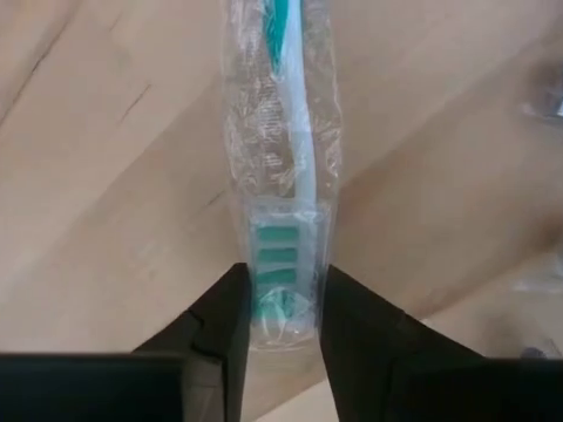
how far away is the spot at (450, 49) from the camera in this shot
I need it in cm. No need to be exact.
Seen from the camera, the spot at (450, 49) lies at a depth of 9 cm.
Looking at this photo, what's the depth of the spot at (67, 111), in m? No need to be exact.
Along the camera's viewing axis, the spot at (67, 111) is 0.10 m out.
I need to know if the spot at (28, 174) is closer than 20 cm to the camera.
Yes
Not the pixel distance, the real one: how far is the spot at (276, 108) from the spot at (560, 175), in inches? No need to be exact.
The segment joining the spot at (276, 108) and the spot at (560, 175) has a length of 3 in.
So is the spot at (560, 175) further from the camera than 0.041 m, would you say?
Yes
